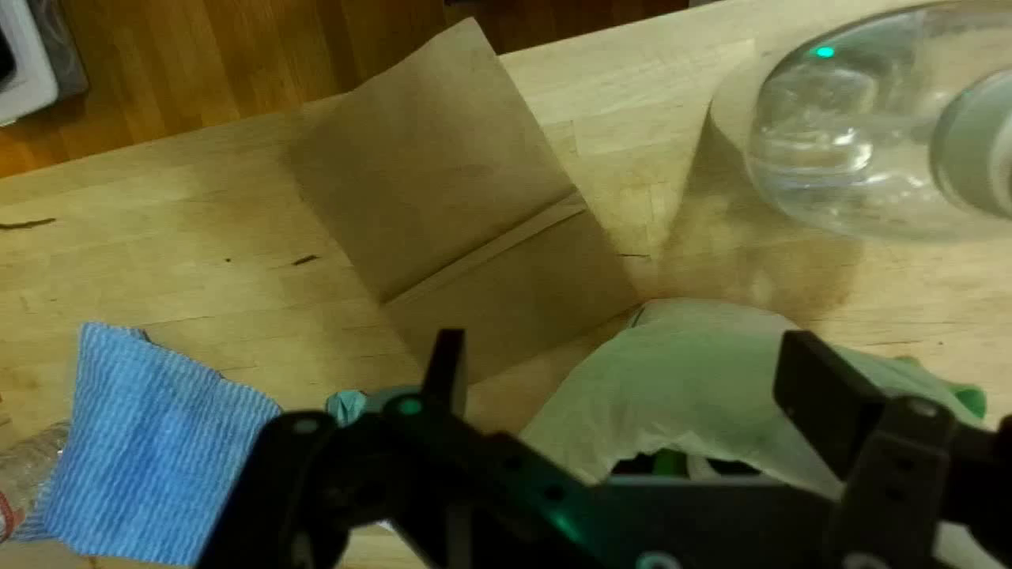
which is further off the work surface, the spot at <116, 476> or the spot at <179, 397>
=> The spot at <116, 476>.
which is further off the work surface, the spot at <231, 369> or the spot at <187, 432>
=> The spot at <187, 432>.
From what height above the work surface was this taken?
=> 36.0 cm.
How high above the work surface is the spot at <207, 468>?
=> 2.5 cm.
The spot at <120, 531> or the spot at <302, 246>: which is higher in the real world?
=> The spot at <120, 531>.
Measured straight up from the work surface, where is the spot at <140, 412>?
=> 3.4 cm.
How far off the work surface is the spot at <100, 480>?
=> 6.4 cm.
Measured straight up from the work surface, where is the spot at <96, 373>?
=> 3.4 cm.
